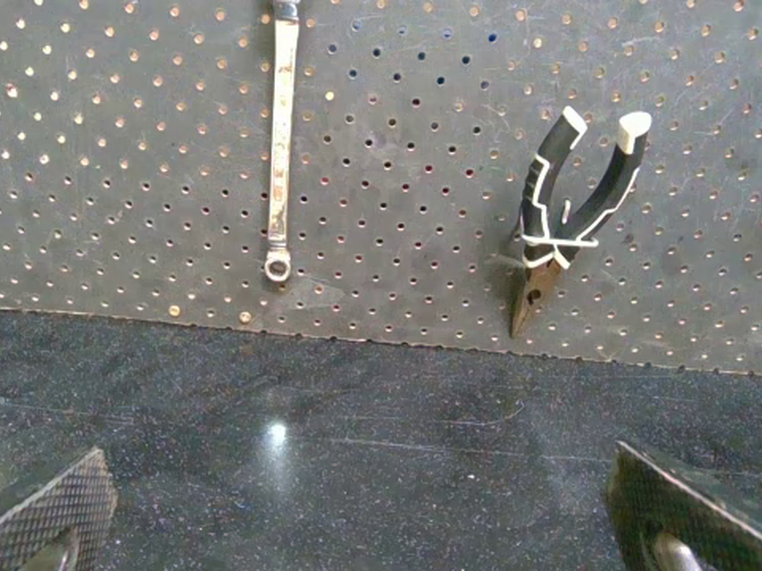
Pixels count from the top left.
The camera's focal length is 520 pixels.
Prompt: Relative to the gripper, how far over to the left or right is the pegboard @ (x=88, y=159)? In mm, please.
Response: 185 millimeters to the left.

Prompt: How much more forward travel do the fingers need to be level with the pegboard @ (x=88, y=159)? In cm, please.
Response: 25.4 centimeters.

